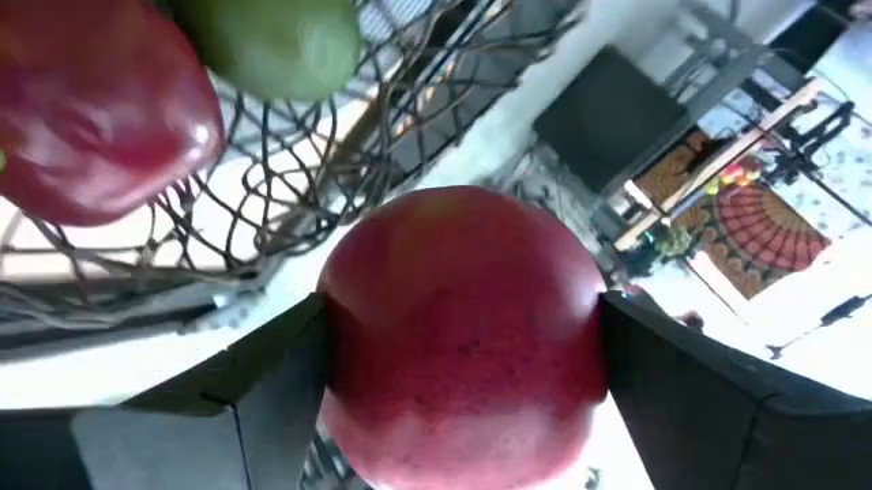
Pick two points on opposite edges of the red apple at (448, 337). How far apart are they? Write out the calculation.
Real size ≈ 5.7 cm
Edges: (334, 337), (600, 337)
Apparent size = 600 - 334 = 266 px
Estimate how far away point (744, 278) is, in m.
3.023
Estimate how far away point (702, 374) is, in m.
0.070
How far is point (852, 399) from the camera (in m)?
0.060
